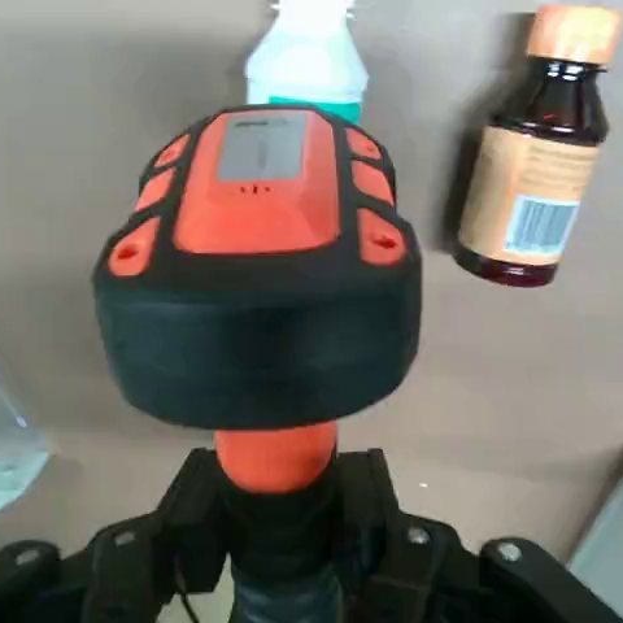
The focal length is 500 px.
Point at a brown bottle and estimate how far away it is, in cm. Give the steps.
Pixel: (544, 133)
Opposite edges: (490, 122), (593, 160)
Size in the image = sqrt((593 - 490)^2 + (160 - 122)^2) = 110 px
Real size ≈ 4.0 cm
Depth = focal length * real size / size in the image = 500 * 4.0 / 110 = 18.2 cm
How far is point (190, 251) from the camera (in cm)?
8.2
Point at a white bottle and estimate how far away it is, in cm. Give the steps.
Pixel: (305, 61)
Opposite edges: (259, 44), (361, 62)
Size in the image = sqrt((361 - 259)^2 + (62 - 44)^2) = 104 px
Real size ≈ 3.7 cm
Depth = focal length * real size / size in the image = 500 * 3.7 / 104 = 17.8 cm
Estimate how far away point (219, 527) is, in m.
0.116
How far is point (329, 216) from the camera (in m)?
0.089
